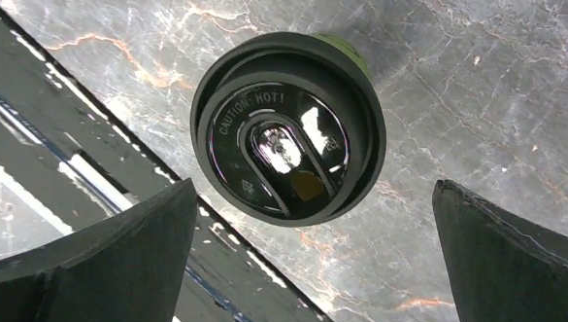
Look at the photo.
1. What depth would a depth sensor at the camera report for point <250, 295>? Measure in inches. Round it. Digits only.
15
2. How far away does point <528, 303> sit from the point where this was shot? Measure in inches. Round it. Digits only.
3
3. Point <424, 266> or point <258, 60>: which one is nearer the camera?
point <258, 60>
4. How far would I have to move to get from point <424, 266> to point <528, 303> in a straight line? Measure in inches. Round it. Digits only.
10
5. How far does the camera sit from point <71, 317>? Measure in inches. Round it. Digits only.
3
6. Checking: how far is point <346, 204> from my camera right now? Measure in inches. Round it. Digits only.
7
7. I need to know: is point <331, 119> over 3in from the camera?
yes
8. I'd like to know the distance between point <71, 317> and point <258, 60>. Measure in inches. Round it. Digits only.
5
